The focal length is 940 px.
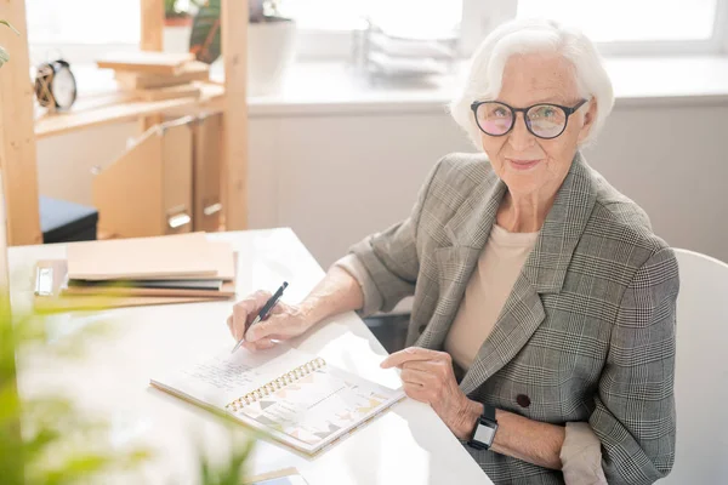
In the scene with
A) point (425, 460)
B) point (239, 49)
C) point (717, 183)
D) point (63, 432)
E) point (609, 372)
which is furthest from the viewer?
point (717, 183)

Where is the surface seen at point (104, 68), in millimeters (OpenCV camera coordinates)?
(-640, -430, 2312)

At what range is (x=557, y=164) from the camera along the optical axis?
150 cm

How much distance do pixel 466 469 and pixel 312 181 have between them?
1.68 metres

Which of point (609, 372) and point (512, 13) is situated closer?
point (609, 372)

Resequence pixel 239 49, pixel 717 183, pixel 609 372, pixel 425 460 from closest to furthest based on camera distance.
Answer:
pixel 425 460 < pixel 609 372 < pixel 239 49 < pixel 717 183

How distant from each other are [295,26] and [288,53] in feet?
0.26

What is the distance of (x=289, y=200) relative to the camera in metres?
2.75

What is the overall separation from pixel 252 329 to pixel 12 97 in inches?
31.4

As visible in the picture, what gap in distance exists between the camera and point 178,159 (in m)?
2.38

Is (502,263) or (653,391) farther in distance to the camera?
(502,263)

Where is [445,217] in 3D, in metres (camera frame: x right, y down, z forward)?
(0.15, -0.05, 1.71)

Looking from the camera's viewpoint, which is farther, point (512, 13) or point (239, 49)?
point (512, 13)

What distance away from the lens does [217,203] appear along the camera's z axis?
254cm

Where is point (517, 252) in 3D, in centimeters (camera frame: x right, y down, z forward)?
(26, 2, 159)

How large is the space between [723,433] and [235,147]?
4.57 feet

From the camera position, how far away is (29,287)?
0.58 m

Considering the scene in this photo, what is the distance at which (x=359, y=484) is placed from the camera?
111 centimetres

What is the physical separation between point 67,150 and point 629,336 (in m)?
1.78

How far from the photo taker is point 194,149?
2.44 metres

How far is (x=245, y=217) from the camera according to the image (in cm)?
246

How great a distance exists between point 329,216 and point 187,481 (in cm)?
189

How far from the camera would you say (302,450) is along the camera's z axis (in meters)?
1.16
